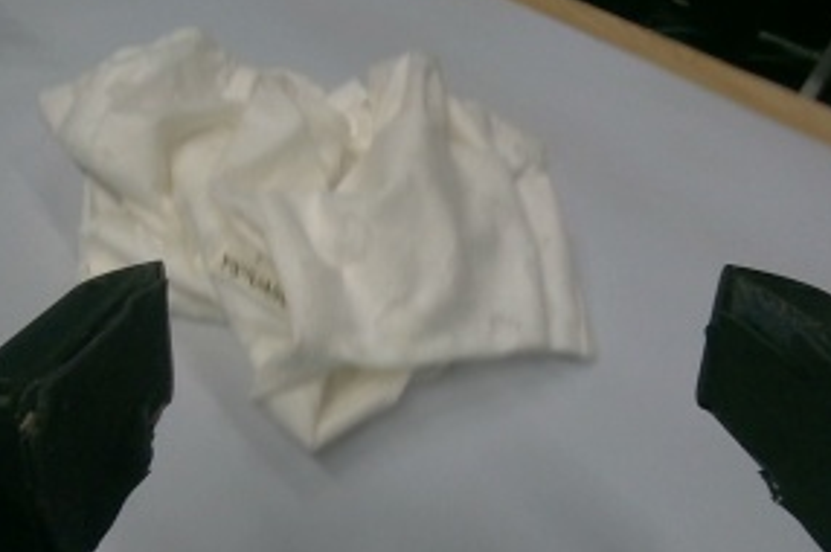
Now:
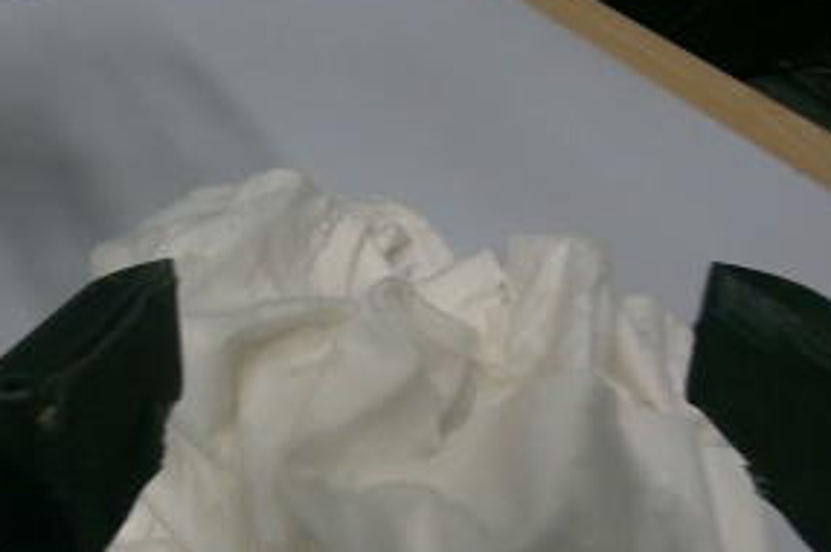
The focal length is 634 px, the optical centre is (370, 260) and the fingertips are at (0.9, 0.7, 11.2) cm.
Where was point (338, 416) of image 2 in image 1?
[247, 156]
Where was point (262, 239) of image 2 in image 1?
[177, 71]
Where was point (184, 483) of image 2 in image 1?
[136, 227]
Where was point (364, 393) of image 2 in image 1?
[265, 141]
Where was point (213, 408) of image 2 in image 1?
[153, 171]
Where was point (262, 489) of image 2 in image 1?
[197, 201]
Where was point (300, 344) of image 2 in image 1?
[215, 135]
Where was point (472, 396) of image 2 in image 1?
[349, 169]
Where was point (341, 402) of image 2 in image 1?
[249, 149]
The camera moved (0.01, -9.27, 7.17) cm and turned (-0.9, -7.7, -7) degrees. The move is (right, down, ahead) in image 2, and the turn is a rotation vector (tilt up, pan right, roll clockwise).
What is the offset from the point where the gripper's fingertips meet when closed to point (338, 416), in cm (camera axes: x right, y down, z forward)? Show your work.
Same point in image 1: (247, 156)
Lens distortion: small
Without the rotation = (247, 156) rotated by (0.9, 7.7, 7) degrees = (347, 139)
Disparity in y = 139 - 416 = -277 px
Pixels from centre = 139 - 260 = -121 px
Depth = (focal length × move down - pixels from centre × move ahead) / disparity = (634 × (-9.27) - (-121) × 7.17) / (-277) = (-5877.18 - (-867.57)) / (-277) = -5009.61 / (-277) = 18.1 cm
Right of the camera = (x - centre x) × depth / focal length = (338 - 370) × 18.1 / 634 = -0.9 cm
Down from the camera = (y - centre y) × depth / focal length = (416 - 260) × 18.1 / 634 = 4.5 cm
From the fingertips = (right, down, depth) - fingertips = (-0.9, 4.5, 18.1) - (0.9, 0.7, 11.2) = (-1.8, 3.8, 6.9) cm
Would closing now pinch that exact spot? no
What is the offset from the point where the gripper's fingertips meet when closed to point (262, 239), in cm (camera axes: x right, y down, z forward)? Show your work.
Same point in image 1: (177, 71)
Lens distortion: small
Without the rotation = (177, 71) rotated by (0.9, 7.7, 7) degrees = (290, 49)
Disparity in y = 49 - 239 = -190 px
Pixels from centre = 49 - 260 = -211 px
Depth = (focal length × move down - pixels from centre × move ahead) / disparity = (634 × (-9.27) - (-211) × 7.17) / (-190) = (-5877.18 - (-1512.87)) / (-190) = -4364.31 / (-190) = 23.0 cm
Right of the camera = (x - centre x) × depth / focal length = (262 - 370) × 23.0 / 634 = -3.9 cm
Down from the camera = (y - centre y) × depth / focal length = (239 - 260) × 23.0 / 634 = -0.8 cm
From the fingertips = (right, down, depth) - fingertips = (-3.9, -0.8, 23.0) - (0.9, 0.7, 11.2) = (-4.8, -1.5, 11.8) cm
Would closing now pinch that exact spot? no
